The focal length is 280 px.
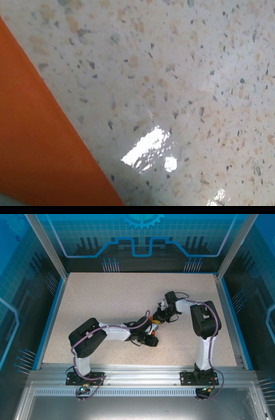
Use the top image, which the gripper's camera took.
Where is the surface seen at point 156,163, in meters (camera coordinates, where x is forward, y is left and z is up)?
(0.096, -0.007, -0.021)

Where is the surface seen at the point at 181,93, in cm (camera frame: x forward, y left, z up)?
(10.1, -1.6, 0.3)

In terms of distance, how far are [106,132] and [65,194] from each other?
2.2cm

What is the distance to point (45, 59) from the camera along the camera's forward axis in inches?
3.12

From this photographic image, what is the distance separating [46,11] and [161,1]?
0.124 ft

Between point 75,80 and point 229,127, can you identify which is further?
point 229,127

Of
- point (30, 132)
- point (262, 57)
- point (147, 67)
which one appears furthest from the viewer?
point (262, 57)

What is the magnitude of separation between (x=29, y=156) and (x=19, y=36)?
0.101 ft

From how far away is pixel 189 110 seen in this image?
10.3 centimetres

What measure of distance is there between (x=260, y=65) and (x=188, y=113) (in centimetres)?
4.7

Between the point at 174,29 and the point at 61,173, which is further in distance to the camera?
the point at 174,29

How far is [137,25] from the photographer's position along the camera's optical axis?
0.092 m

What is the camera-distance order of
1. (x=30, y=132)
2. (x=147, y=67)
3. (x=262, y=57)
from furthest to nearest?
(x=262, y=57) → (x=147, y=67) → (x=30, y=132)

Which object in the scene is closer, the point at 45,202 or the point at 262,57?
the point at 45,202

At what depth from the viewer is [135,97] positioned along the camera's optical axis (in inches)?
3.62

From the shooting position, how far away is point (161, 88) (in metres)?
0.097

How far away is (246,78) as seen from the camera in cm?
11.8

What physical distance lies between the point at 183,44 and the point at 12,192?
0.234 feet

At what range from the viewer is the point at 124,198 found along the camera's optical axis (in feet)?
0.297

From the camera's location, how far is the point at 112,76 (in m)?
0.088

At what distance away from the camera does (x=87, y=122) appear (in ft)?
0.278

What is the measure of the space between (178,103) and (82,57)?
3.7 centimetres

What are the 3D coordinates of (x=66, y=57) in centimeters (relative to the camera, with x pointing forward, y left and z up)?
(8.2, 2.0, 1.3)
